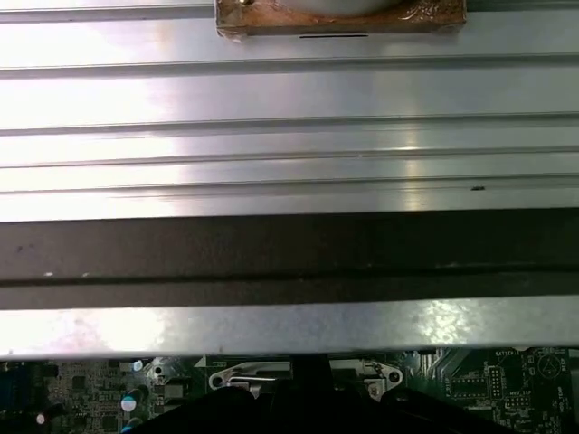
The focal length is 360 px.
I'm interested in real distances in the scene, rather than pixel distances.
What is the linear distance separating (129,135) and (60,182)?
0.177ft

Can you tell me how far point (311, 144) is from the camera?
0.229 metres

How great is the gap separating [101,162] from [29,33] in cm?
9.5

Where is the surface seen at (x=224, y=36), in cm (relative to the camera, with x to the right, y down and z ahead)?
(-4.0, -11.7, 22.7)

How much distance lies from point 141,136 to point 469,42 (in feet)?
0.721

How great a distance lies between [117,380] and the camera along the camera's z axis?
0.191 meters

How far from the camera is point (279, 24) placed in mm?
222

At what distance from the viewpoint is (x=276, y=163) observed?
23.0cm

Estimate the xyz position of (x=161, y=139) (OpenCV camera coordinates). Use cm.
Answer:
(-8.0, -5.2, 22.8)

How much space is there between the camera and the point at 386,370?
0.190 metres

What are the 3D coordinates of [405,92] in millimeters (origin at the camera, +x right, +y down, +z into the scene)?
(76, -82, 229)

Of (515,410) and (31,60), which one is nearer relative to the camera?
(515,410)

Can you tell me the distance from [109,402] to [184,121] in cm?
16.7

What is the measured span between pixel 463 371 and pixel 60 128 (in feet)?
0.916

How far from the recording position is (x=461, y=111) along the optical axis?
22.8 centimetres

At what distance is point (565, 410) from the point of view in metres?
0.190

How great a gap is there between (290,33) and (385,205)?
0.126 m

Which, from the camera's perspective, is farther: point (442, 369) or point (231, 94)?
point (231, 94)

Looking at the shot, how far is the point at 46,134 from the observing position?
0.227m

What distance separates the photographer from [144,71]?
8.98 inches
